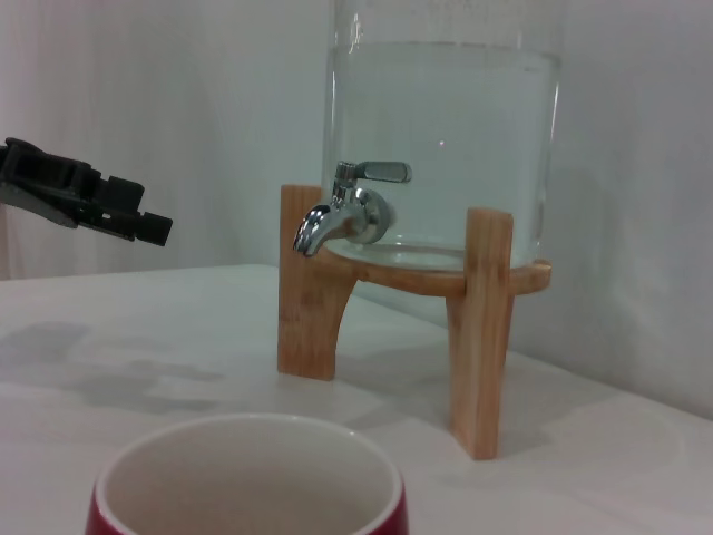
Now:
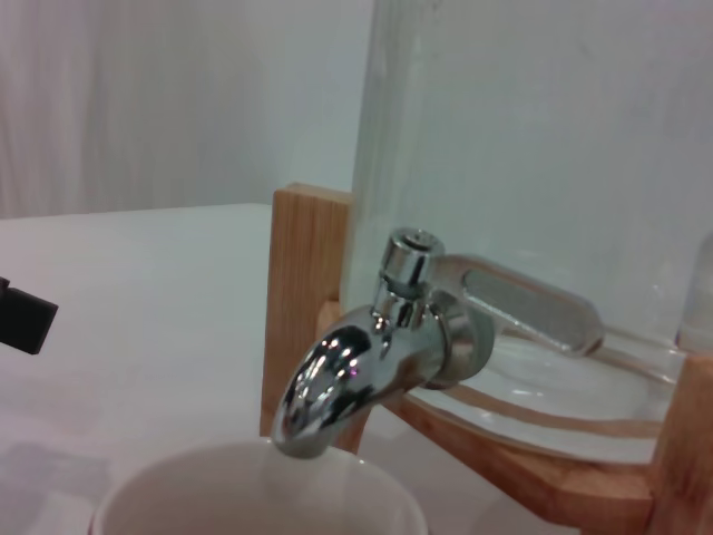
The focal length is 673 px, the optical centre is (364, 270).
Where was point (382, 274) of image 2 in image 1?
[335, 181]
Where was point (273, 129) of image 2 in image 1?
[267, 202]
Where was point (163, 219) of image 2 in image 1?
[186, 271]
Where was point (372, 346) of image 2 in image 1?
[331, 210]
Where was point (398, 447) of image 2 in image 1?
[362, 361]
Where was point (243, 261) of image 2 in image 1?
[250, 289]
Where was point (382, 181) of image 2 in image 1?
[333, 152]
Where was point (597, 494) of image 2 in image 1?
[440, 277]
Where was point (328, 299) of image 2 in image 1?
hidden
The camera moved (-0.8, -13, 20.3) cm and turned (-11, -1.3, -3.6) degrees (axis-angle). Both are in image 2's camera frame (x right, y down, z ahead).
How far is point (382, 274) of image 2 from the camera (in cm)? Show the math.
Match in image 1: (335, 181)
Lens distortion: small
Without the rotation = (335, 181) rotated by (11, 1.3, 3.6) degrees = (359, 43)
Disparity in y = 43 - 274 = -231 px
Pixels from centre = 43 - 270 = -227 px
Depth = (focal length × move down - pixels from centre × move ahead) / disparity = (673 × (-13) - (-227) × 20.3) / (-231) = (-8749 - (-4608.1)) / (-231) = -4140.9 / (-231) = 17.9 cm
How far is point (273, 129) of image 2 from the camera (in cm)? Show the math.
Match in image 1: (267, 202)
Lens distortion: small
Without the rotation = (267, 202) rotated by (11, 1.3, 3.6) degrees = (288, 62)
Disparity in y = 62 - 129 = -67 px
Pixels from centre = 62 - 270 = -208 px
Depth = (focal length × move down - pixels from centre × move ahead) / disparity = (673 × (-13) - (-208) × 20.3) / (-67) = (-8749 - (-4222.4)) / (-67) = -4526.6 / (-67) = 67.6 cm
